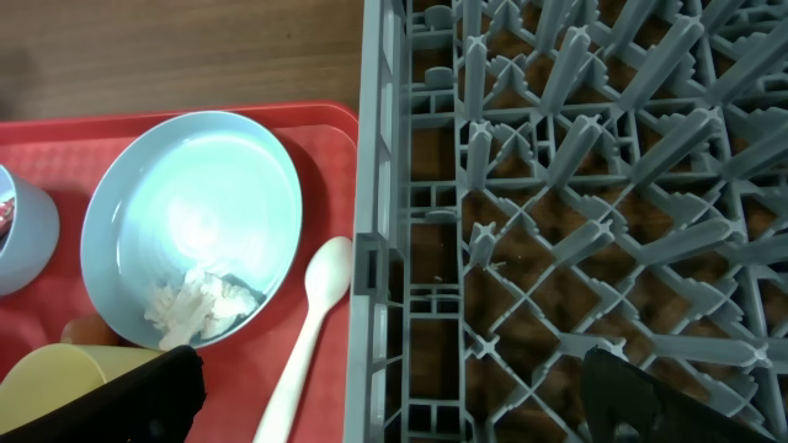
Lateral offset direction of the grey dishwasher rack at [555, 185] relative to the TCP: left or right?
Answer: right
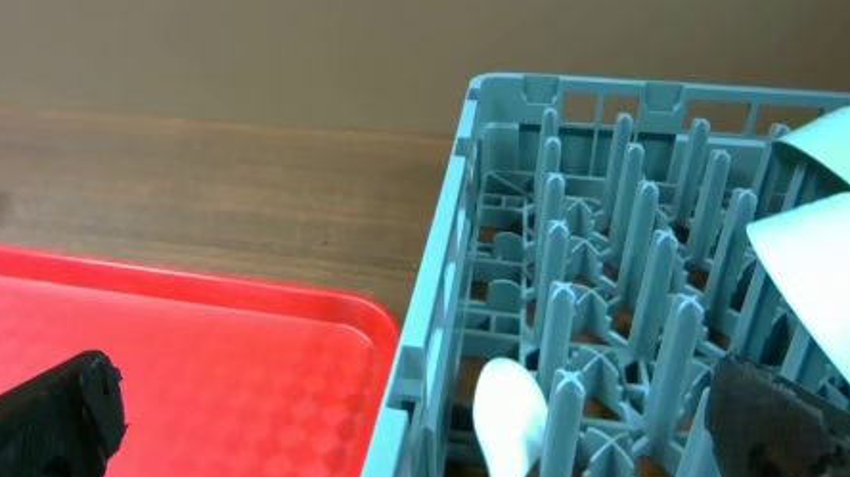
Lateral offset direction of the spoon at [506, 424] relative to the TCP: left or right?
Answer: right
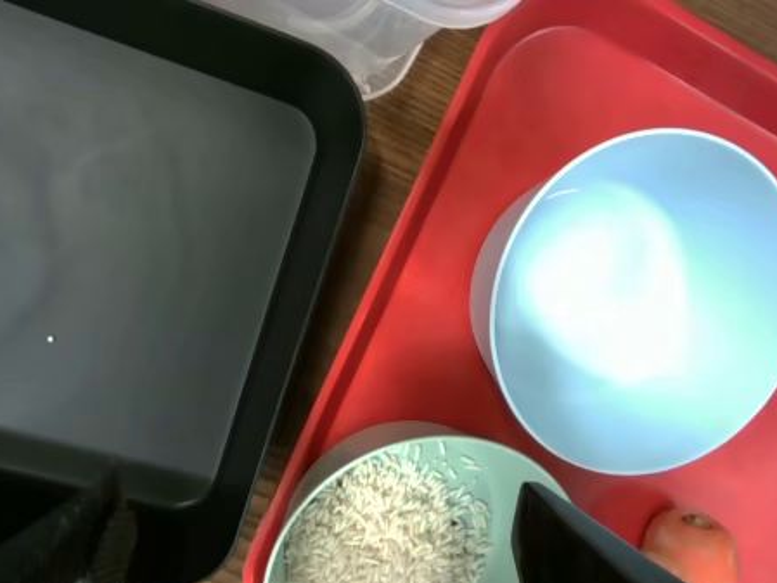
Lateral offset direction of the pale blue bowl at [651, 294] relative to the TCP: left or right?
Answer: right
